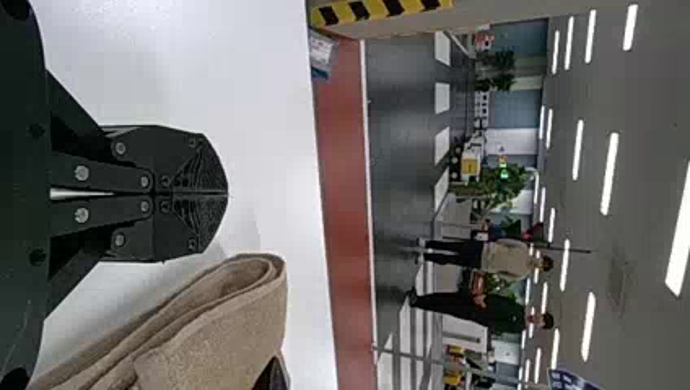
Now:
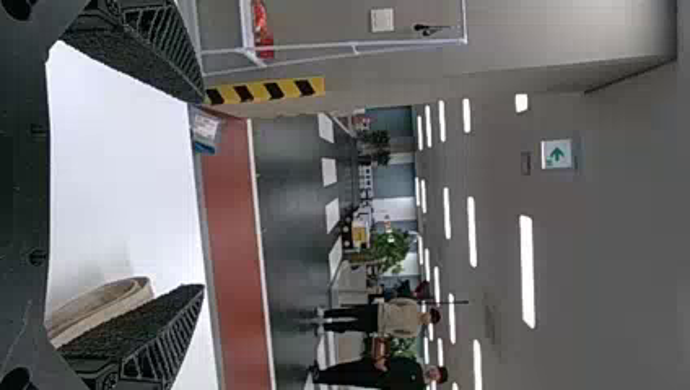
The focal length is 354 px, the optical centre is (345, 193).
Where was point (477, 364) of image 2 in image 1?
[589, 316]
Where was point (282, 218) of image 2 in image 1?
[392, 147]
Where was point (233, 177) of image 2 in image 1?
[345, 104]
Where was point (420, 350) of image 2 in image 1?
[521, 290]
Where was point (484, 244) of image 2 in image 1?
[623, 190]
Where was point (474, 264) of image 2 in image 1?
[605, 210]
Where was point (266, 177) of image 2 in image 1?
[376, 104]
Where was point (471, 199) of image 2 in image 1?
[615, 135]
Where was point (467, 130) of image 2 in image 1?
[626, 47]
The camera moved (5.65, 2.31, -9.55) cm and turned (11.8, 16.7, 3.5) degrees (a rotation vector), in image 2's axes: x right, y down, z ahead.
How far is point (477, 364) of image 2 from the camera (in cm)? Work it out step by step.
In image 1: (589, 316)
Lens distortion: small
Without the rotation = (589, 316) rotated by (-11.8, -16.7, -3.5) degrees = (481, 368)
Shift in x = 481 - 477 = 4 px, too small to triangulate
Depth ≈ 613.7 cm
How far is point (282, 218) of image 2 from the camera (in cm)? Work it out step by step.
In image 1: (392, 147)
Lens distortion: small
Without the rotation = (392, 147) rotated by (-11.8, -16.7, -3.5) degrees = (287, 221)
Shift in x = 287 - 282 = 5 px, too small to triangulate
Depth ≈ 393.0 cm
